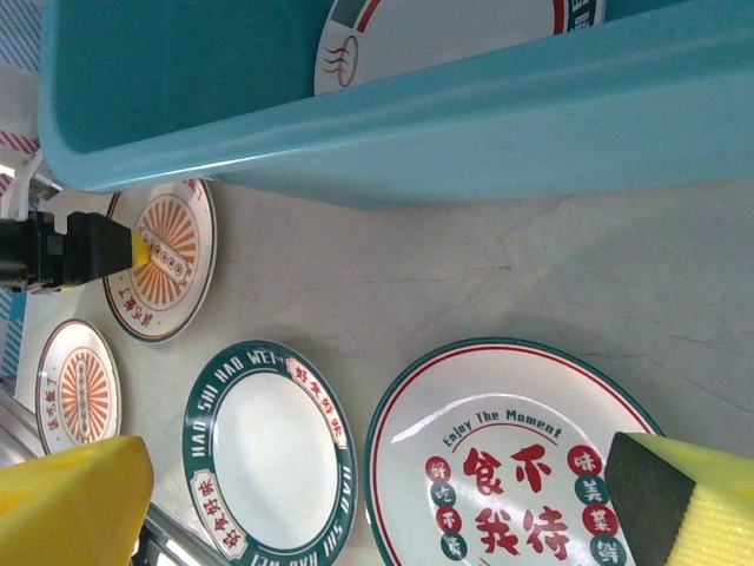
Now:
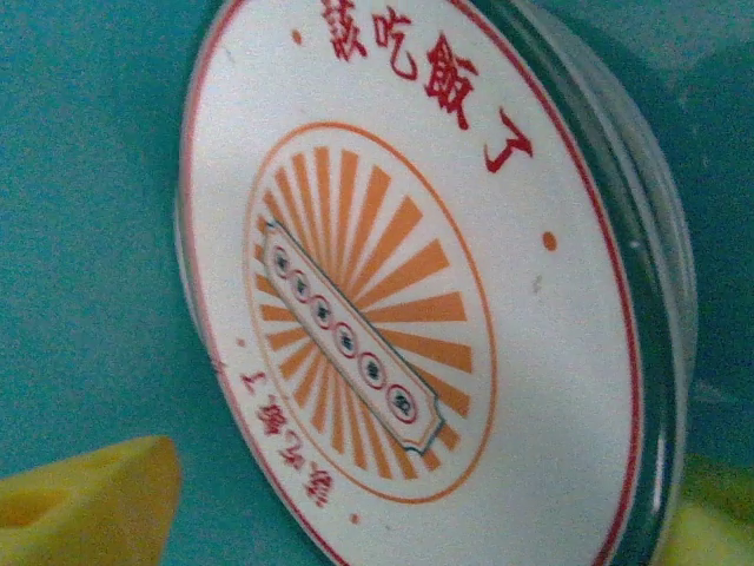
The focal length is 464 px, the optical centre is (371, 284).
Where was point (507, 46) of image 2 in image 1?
out of view
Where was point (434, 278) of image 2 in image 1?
out of view
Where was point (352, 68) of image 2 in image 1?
out of view
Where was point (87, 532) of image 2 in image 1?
on the gripper
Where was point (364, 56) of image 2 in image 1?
out of view
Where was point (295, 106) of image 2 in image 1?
out of view
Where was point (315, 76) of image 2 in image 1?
out of view
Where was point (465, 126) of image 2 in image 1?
out of view
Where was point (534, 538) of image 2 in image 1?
out of view
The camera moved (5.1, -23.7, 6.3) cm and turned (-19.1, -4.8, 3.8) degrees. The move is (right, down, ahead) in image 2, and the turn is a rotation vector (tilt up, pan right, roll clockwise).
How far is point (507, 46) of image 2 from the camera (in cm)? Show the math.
In image 1: out of view, so can't triangulate
Estimated depth: about 6.2 cm
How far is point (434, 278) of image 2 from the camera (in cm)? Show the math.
In image 1: out of view, so can't triangulate
Estimated depth: about 8.2 cm
